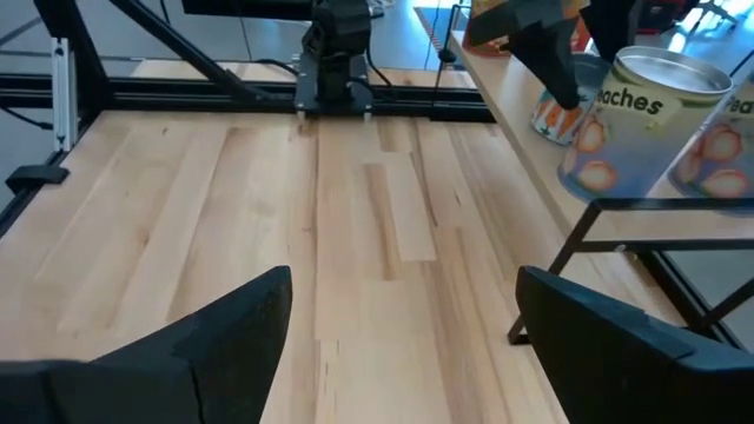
Question: the silver-topped can located at (x=713, y=171) less than 40 centimetres from the end effector fingertips
Write 1 for yes and 0 for no.
Answer: 1

Question: wrist cam: the silver lid located at (x=676, y=71) above or below the jaws' center line, how far
Answer: 6 centimetres up

Question: Along the gripper's forward direction, how far do the fingertips have left to the silver lid located at (x=676, y=71)?
Answer: 18 centimetres

Question: The silver lid located at (x=676, y=71), relative to the gripper: left side or right side?
Answer: Right

